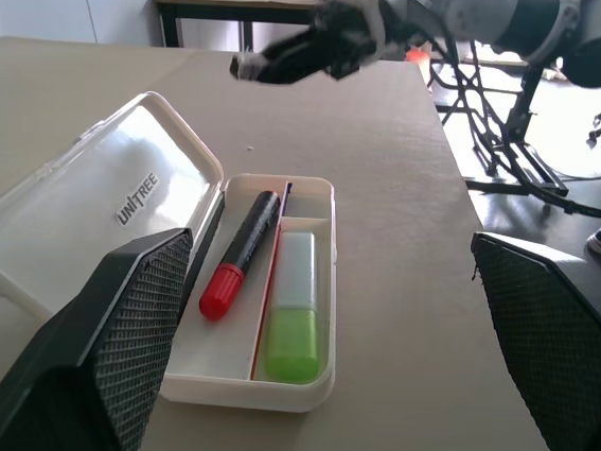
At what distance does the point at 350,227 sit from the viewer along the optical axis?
12.39 inches

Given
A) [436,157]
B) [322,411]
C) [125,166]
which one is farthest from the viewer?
[436,157]

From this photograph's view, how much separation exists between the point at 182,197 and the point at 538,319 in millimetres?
251

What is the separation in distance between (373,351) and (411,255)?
0.300ft

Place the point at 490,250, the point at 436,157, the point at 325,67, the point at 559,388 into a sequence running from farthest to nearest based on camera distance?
the point at 436,157
the point at 325,67
the point at 490,250
the point at 559,388

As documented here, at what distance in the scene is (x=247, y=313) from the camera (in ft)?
0.793

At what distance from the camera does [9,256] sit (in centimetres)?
16.4

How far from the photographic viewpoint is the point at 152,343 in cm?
7.7

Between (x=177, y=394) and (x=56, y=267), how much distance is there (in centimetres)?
7.7

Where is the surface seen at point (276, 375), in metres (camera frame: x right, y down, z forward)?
(-0.012, 0.071, 0.199)

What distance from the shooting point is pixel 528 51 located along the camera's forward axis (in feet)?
1.190

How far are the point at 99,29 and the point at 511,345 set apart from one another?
1.150m

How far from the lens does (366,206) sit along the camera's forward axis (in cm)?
34.1

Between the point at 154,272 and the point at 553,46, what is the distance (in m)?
0.401

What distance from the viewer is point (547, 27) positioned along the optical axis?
346 millimetres

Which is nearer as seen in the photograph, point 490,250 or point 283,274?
point 490,250

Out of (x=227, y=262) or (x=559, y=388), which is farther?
(x=227, y=262)

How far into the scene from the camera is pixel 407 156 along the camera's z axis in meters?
0.418

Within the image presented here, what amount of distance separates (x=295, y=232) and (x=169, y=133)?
0.118 metres

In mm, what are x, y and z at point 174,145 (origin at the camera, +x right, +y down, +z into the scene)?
(-92, -58, 303)

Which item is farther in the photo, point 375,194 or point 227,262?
point 375,194

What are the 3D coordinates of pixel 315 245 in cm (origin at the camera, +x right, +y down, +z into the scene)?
(1.0, 1.3, 28.2)

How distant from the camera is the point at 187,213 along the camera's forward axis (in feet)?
0.943
